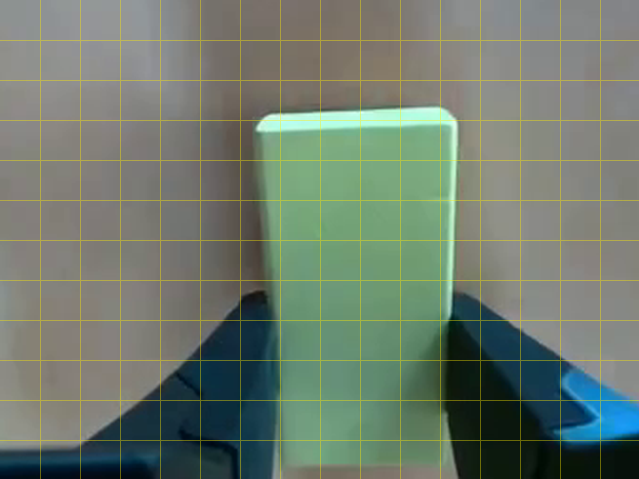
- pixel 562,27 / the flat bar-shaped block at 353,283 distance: 0.051 m
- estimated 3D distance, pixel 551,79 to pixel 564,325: 0.043 m
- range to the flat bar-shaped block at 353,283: 0.098 m
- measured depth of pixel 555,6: 0.092 m
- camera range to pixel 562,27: 0.093 m
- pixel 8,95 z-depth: 0.109 m
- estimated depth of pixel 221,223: 0.111 m
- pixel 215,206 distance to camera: 0.110 m
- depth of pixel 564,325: 0.110 m
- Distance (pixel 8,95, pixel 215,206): 0.043 m
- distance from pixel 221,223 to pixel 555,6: 0.065 m
